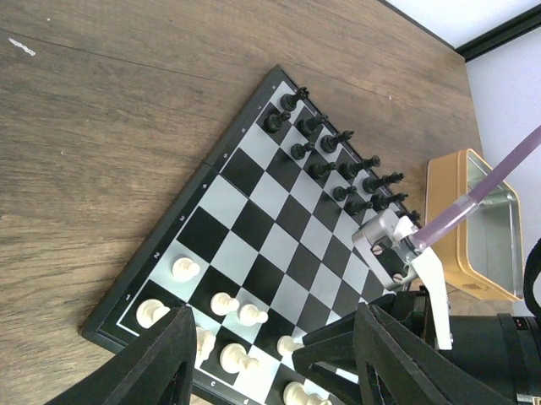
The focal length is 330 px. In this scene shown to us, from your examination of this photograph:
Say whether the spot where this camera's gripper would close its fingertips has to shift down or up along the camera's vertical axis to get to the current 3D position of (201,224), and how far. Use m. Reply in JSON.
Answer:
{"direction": "up", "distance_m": 0.021}

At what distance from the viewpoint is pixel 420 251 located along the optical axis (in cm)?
18.2

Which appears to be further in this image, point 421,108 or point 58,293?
point 421,108

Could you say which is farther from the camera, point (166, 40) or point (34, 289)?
point (166, 40)

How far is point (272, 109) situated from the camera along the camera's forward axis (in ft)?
1.022

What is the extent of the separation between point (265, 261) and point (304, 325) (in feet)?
0.221

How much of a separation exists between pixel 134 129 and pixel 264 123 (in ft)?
0.366

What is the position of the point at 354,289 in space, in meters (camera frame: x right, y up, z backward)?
(0.081, -0.085, -0.332)

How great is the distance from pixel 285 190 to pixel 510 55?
666 millimetres

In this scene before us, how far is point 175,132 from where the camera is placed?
0.266 metres

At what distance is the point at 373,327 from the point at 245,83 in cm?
28.8

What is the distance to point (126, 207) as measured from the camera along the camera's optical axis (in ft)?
0.764

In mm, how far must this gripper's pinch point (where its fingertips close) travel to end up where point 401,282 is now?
119

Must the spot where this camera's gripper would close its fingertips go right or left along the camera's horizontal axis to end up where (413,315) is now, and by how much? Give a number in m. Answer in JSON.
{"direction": "right", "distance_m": 0.087}

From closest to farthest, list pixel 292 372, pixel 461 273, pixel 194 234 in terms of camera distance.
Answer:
pixel 194 234 → pixel 292 372 → pixel 461 273

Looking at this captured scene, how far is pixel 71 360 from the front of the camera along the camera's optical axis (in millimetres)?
197

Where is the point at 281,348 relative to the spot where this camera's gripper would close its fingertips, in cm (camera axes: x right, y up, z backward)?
(0.5, -8.0, -16.9)

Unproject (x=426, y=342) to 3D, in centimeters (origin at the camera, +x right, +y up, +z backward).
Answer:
(8.5, -7.6, -18.2)

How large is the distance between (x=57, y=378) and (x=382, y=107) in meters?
0.454

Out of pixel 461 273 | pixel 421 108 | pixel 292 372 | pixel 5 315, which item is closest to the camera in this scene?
pixel 5 315

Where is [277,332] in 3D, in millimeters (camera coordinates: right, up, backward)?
(3, -103, -267)

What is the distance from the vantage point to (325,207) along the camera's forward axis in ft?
1.077

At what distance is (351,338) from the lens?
0.686ft

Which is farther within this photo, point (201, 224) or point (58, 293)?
point (201, 224)

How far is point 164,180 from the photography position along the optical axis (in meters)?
0.253

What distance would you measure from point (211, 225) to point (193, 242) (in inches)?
0.78

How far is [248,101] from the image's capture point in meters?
0.311
